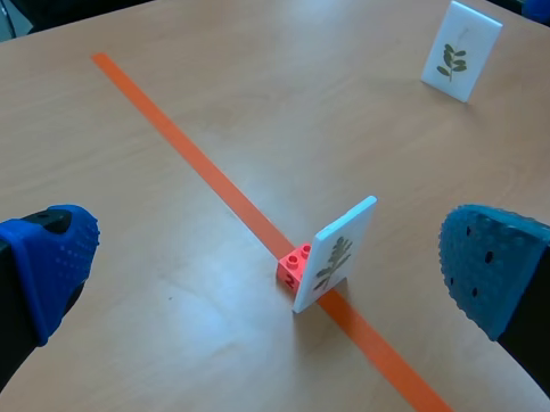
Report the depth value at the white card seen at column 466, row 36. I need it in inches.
Its depth is about 18.6 inches.
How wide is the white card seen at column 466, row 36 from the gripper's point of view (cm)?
That'd be about 5.9 centimeters.
